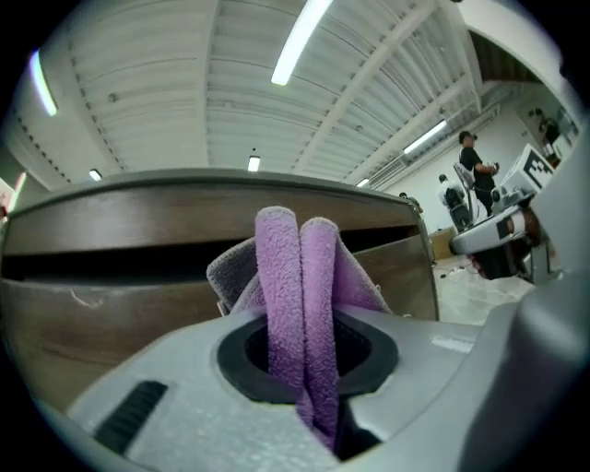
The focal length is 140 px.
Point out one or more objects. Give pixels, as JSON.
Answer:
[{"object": "cabinet", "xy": [111, 303]}, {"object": "cloth", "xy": [300, 303]}]

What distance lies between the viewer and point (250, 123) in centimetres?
180.9

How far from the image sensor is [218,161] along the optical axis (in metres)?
2.375

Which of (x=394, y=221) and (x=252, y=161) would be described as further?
(x=252, y=161)

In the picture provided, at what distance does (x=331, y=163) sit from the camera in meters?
3.257

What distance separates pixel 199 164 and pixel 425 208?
5.707m

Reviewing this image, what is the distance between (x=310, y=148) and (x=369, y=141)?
1422 mm

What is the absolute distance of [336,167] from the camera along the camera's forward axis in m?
3.431

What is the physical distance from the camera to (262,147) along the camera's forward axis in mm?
2378

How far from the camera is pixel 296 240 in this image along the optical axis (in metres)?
0.073

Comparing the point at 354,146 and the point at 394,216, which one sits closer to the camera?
the point at 394,216

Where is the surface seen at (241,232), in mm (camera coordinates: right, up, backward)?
(-43, 0, -100)

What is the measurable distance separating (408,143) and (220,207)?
4.516 metres

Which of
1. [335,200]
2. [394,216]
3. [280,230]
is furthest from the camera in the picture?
[394,216]

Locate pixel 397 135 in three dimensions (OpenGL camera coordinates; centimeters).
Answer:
(222.7, 221.9, -237.0)

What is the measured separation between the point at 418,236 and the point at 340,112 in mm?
2498

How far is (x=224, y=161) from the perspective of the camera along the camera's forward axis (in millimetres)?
2429

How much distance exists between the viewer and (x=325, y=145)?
2.631 metres
